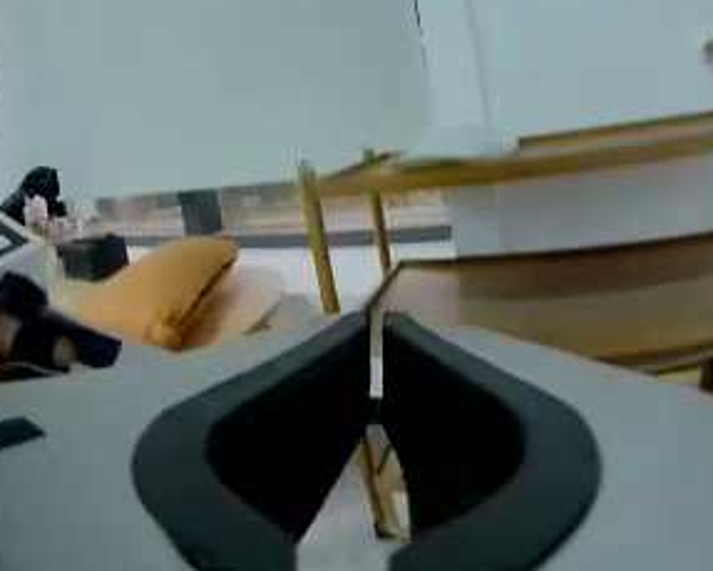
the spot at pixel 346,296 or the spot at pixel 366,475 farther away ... the spot at pixel 346,296
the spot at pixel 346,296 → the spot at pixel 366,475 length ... 13.9 in
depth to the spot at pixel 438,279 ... 25.4 in
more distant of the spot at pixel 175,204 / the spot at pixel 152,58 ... the spot at pixel 175,204
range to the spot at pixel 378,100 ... 33.0 in
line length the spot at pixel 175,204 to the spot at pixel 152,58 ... 22.3 in
